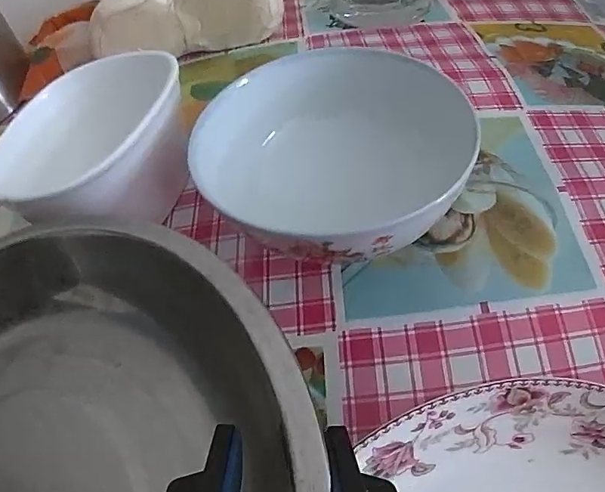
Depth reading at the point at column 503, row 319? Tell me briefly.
Roughly 17.4 centimetres.
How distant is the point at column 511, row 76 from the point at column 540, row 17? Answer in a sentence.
I get 11.3 centimetres.
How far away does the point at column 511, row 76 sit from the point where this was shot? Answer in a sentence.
It's 26.6 centimetres away.
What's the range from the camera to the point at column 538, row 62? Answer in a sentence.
I'd say 27.3 centimetres.
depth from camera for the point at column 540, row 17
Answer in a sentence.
It's 31.4 centimetres away.
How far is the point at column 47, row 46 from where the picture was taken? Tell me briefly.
Maybe 34.5 centimetres.
